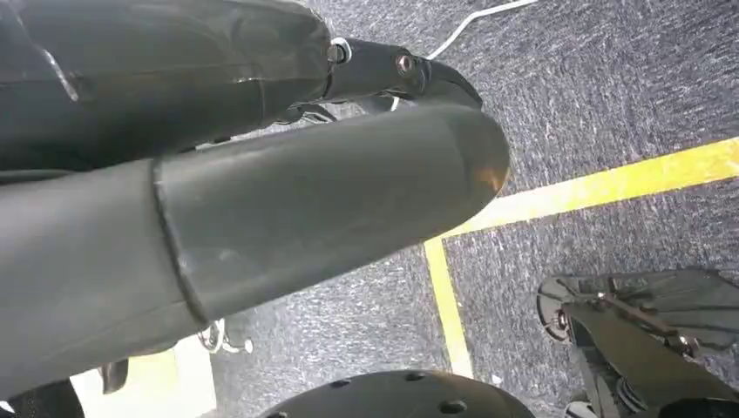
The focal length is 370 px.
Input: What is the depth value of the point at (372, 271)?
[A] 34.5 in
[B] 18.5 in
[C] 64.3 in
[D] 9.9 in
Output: A
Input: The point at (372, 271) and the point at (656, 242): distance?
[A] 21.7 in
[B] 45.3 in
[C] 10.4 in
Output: A
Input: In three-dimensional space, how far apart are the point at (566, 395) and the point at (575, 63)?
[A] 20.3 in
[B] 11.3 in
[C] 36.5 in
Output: A
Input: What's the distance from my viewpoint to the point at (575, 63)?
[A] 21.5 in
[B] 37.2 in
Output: A
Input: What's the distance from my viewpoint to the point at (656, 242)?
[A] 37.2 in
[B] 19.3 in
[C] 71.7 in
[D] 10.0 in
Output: B
